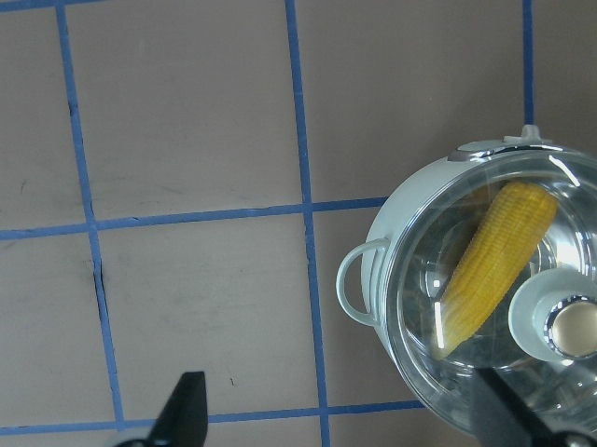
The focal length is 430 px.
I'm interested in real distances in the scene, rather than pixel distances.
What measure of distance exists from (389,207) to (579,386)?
22.6 centimetres

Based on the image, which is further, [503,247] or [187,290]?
[187,290]

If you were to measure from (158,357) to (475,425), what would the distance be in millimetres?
429

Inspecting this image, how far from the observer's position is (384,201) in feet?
1.539

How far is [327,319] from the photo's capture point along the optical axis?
48.7 centimetres

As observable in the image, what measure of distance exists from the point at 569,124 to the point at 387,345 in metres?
0.312

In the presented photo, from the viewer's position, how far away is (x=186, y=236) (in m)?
0.478

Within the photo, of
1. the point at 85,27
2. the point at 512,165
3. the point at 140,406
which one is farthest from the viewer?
the point at 140,406

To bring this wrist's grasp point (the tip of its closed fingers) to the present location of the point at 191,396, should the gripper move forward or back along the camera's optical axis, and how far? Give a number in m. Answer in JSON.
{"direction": "back", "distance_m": 0.032}

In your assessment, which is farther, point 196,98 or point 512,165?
point 196,98

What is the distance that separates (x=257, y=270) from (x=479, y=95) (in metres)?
0.303

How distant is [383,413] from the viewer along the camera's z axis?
50.0 cm

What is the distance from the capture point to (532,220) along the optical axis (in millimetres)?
371

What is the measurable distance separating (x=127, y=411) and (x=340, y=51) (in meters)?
0.474

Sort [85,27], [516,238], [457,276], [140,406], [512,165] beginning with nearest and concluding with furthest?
[512,165] < [516,238] < [457,276] < [85,27] < [140,406]

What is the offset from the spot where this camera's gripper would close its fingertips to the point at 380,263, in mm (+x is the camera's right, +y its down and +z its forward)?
(52, -25, 196)

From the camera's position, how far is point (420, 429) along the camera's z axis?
50.2 centimetres

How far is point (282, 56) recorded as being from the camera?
1.480 ft

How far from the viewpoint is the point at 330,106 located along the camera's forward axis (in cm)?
45.7

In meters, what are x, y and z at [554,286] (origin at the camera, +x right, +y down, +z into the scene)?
(0.178, 0.045, 0.304)

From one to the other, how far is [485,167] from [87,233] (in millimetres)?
412

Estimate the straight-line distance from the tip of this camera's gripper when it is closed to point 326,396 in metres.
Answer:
0.368

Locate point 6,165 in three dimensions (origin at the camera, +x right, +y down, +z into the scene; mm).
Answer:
(-325, -63, 471)

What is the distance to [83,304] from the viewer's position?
491 mm

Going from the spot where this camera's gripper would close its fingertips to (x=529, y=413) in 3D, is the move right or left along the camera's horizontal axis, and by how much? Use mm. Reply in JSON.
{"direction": "right", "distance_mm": 49}

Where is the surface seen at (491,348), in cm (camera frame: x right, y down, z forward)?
(18.5, 12.4, 42.2)
